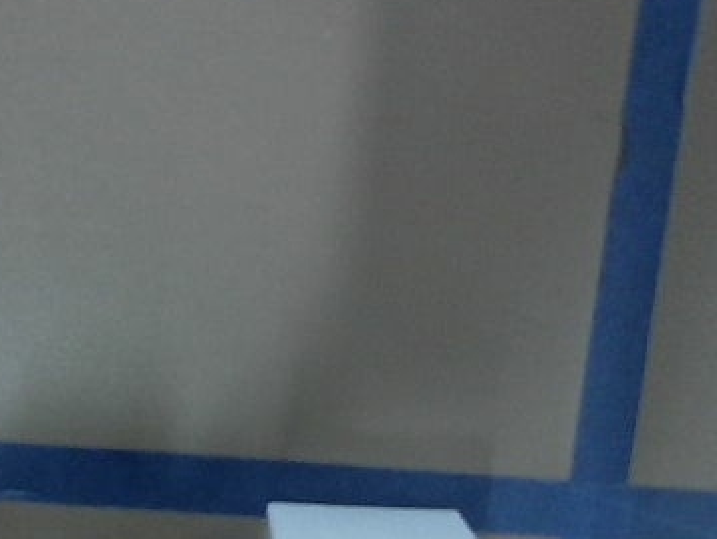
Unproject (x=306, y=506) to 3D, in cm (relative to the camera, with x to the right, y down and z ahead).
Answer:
(-0.8, 3.9, 14.9)

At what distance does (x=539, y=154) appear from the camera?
152 mm

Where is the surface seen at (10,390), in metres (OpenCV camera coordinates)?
(-0.055, 0.019, 0.141)

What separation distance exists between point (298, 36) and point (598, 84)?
0.157 ft

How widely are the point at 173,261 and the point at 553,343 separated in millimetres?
63

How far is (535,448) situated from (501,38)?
0.218 ft

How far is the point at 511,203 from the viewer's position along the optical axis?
0.497 ft

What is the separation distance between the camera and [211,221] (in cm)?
14.4

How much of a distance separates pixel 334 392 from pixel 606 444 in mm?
47

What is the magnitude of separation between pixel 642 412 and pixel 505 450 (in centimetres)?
2.4

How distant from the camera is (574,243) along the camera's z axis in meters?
0.15

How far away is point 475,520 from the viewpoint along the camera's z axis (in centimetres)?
15.6

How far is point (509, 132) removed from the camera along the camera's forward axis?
0.493 ft

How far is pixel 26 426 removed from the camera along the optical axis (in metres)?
0.14

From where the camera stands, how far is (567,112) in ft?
0.50

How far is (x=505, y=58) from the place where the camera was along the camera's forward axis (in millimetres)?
149

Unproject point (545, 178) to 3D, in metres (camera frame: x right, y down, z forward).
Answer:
(0.029, -0.014, 0.152)
